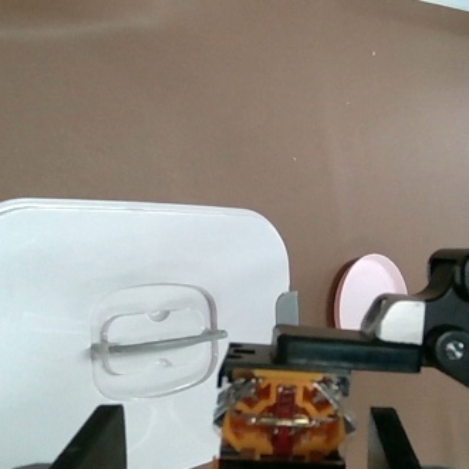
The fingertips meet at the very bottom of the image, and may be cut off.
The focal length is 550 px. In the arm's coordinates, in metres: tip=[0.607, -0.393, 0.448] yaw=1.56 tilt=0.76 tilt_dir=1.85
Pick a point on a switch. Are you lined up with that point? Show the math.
Switch: at (284, 424)
Where the gripper would land if lowered straight down: (245, 447)
Gap right in the picture ≈ 0.005 m
Gap up in the picture ≈ 0.008 m
Picture right, in the arm's axes = (cos(yaw), sin(yaw)) = (cos(1.56), sin(1.56)) = (0.011, 1.000)
Picture up, in the arm's axes = (-sin(yaw), cos(yaw)) = (-1.000, 0.011)
Move = gap right * picture right + gap up * picture up = 0.005 * (0.011, 1.000) + 0.008 * (-1.000, 0.011) = (-0.008, 0.005) m
Goal = tip + move = (0.607, -0.393) + (-0.008, 0.005) = (0.599, -0.388) m
Length of the move = sqrt((-0.008)^2 + 0.005^2) = 0.009 m
Lined up (within 0.02 m)? 0.009 < 0.02, so yes
